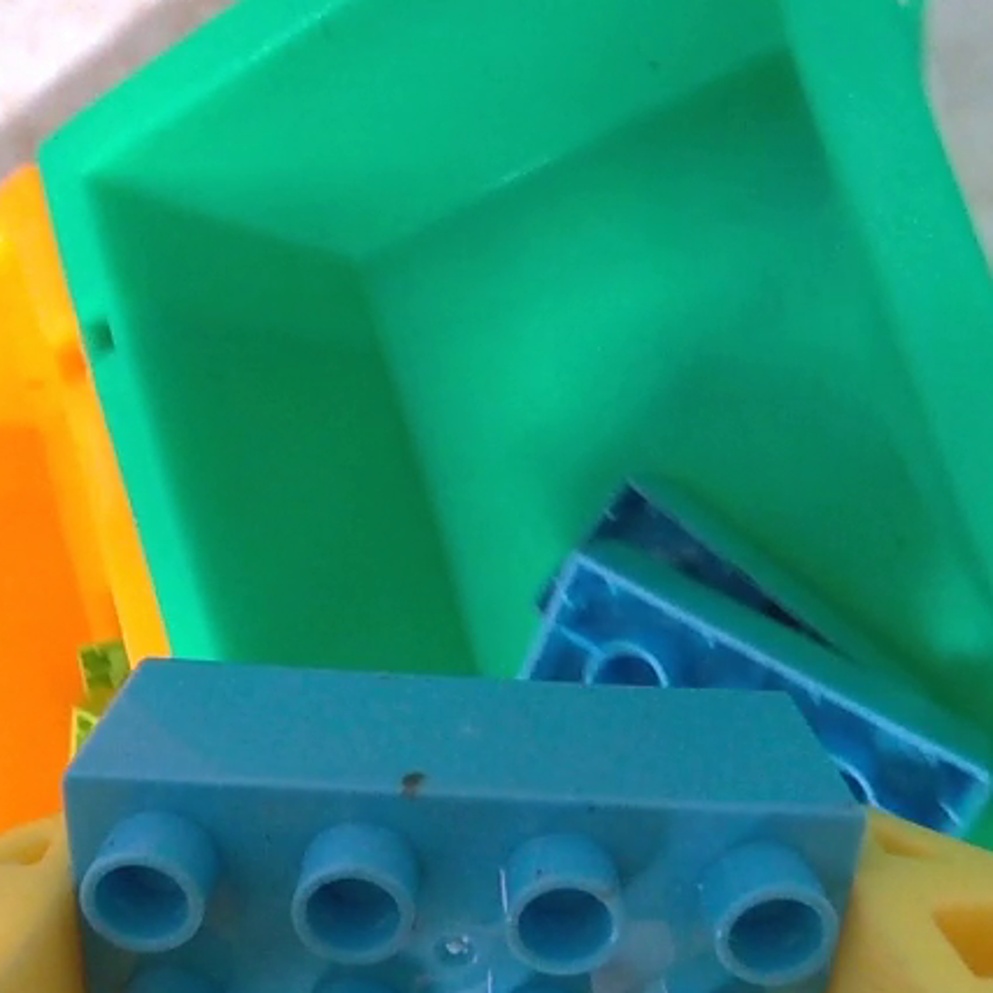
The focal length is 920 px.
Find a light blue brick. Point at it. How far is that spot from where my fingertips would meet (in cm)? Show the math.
Where the fingertips would meet: pixel (455, 857), depth: about 9.3 cm
Light blue brick: pixel (449, 759), depth: about 7.2 cm
Ahead = object depth - fingertip depth = 7.2 - 9.3 = -2.1 cm
Right of the fingertips: about -0.1 cm
Down from the fingertips: about -1.6 cm
Total distance = sqrt(ahead^2 + right^2 + down^2) = sqrt((-2.1)^2 + (-0.1)^2 + (-1.6)^2) = 2.6 cm
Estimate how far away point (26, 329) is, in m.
0.194
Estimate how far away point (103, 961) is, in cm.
7.1
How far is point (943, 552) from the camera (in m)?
0.160
